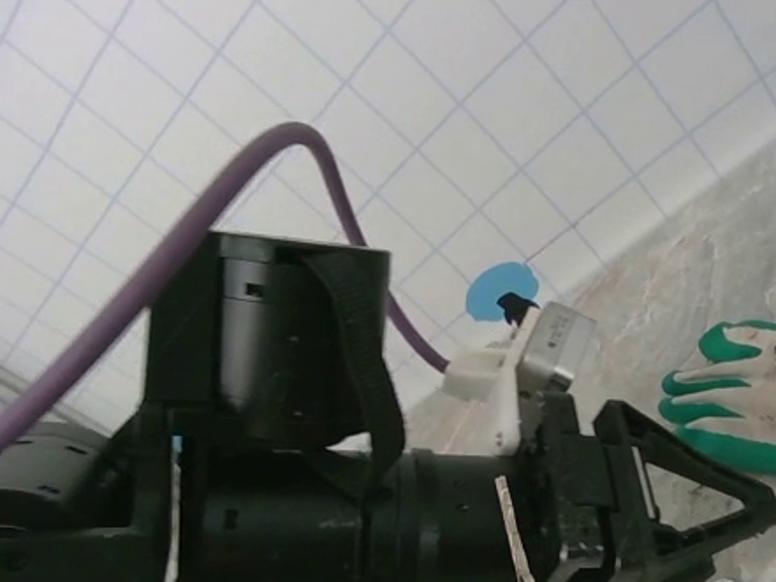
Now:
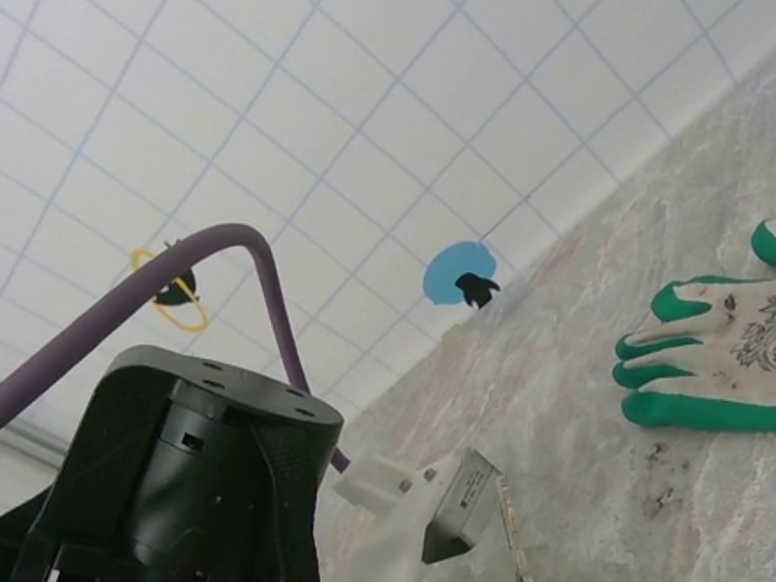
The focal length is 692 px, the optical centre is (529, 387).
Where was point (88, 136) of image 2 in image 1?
[158, 139]
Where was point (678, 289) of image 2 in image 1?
[728, 331]
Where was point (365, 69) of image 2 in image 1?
[428, 92]
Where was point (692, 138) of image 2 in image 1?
[743, 179]
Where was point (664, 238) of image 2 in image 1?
[712, 276]
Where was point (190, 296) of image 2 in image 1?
hidden
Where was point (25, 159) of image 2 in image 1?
[96, 157]
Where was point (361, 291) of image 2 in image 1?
[405, 302]
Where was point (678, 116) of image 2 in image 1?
[728, 156]
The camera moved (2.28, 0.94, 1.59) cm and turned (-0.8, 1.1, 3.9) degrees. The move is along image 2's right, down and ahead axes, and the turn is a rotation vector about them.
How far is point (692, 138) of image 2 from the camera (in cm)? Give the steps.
Same point in image 1: (743, 179)
Lens distortion: small
Corrected for the turn = (743, 179) rotated by (0.8, -1.1, -3.9) degrees = (715, 156)
Disparity in x = 715 − 692 = 23 px
Pixels from centre = 715 − 529 = 186 px
Depth = (focal length × move right − pixels from centre × move ahead) ÷ disparity = (692 × 2.28 − 186 × 1.59) ÷ 23 = (1577.76 − 295.74) ÷ 23 = 1282.02 ÷ 23 = 55.7 cm
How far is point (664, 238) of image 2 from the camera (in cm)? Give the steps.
Same point in image 1: (712, 276)
Lens distortion: small
Corrected for the turn = (712, 276) rotated by (0.8, -1.1, -3.9) degrees = (690, 255)
Disparity in x = 690 − 664 = 26 px
Pixels from centre = 690 − 529 = 161 px
Depth = (focal length × move right − pixels from centre × move ahead) ÷ disparity = (692 × 2.28 − 161 × 1.59) ÷ 26 = (1577.76 − 255.99) ÷ 26 = 1321.77 ÷ 26 = 50.8 cm
